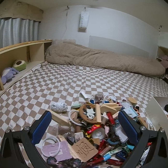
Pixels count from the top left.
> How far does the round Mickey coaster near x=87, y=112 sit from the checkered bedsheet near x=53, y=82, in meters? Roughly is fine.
Approximately 0.38m.
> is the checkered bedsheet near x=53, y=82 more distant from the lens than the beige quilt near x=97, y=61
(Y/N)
N.
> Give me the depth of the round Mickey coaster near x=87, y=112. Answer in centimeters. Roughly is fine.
Approximately 30cm.
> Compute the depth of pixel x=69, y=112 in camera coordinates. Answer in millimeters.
Approximately 298mm.
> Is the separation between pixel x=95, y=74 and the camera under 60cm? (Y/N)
N.
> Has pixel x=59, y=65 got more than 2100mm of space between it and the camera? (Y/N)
N.
